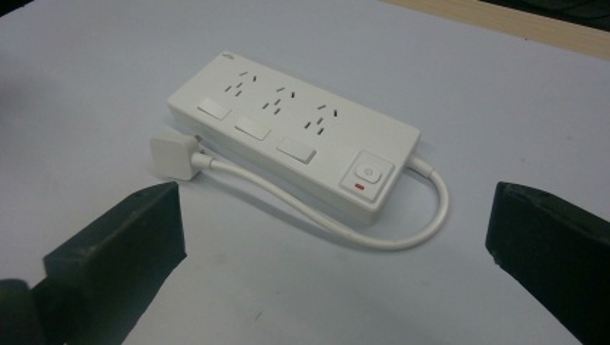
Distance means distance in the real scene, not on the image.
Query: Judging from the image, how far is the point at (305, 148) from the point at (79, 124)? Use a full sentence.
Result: The segment joining the point at (305, 148) and the point at (79, 124) has a length of 23.5 centimeters.
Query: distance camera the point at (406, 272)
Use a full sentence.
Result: The z-distance from the camera to the point at (406, 272) is 21.6 centimeters.
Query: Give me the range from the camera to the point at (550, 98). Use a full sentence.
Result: The z-distance from the camera to the point at (550, 98) is 29.8 centimeters.
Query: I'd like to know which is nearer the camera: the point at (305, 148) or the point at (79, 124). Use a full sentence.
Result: Measured from the camera, the closer of the point at (305, 148) and the point at (79, 124) is the point at (305, 148).
